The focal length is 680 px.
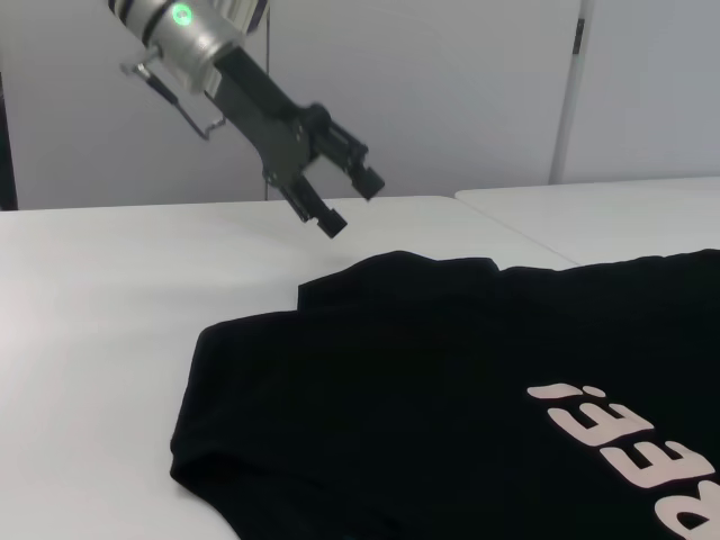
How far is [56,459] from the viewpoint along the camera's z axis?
0.350 metres

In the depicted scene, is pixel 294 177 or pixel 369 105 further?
pixel 369 105

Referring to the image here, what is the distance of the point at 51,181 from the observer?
76.6 centimetres

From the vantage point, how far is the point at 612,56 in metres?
0.922

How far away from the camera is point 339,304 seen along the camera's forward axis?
51.6 centimetres

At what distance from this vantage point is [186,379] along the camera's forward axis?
428mm

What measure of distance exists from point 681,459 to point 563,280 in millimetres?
245

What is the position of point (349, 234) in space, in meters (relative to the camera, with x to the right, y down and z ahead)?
(-0.018, -0.038, 0.696)

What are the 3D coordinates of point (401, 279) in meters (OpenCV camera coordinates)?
(0.028, 0.007, 0.558)

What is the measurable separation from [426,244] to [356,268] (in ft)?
0.426

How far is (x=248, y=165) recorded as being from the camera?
824 mm

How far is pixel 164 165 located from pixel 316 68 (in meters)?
0.212

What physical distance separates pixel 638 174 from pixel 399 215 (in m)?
0.442

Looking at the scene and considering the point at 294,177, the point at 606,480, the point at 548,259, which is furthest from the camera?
the point at 548,259

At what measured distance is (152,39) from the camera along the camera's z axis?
18.90 inches

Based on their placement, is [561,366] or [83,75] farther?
[83,75]

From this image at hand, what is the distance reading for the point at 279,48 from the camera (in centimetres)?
78.6

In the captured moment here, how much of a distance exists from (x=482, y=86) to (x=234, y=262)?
443mm

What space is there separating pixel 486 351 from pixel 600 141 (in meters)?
0.613

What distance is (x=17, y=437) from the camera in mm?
364

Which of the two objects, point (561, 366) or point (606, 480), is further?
point (561, 366)

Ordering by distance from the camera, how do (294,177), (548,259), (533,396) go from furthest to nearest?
(548,259) > (294,177) > (533,396)

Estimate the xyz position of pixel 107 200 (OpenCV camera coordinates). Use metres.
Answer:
(-0.301, -0.082, 0.796)
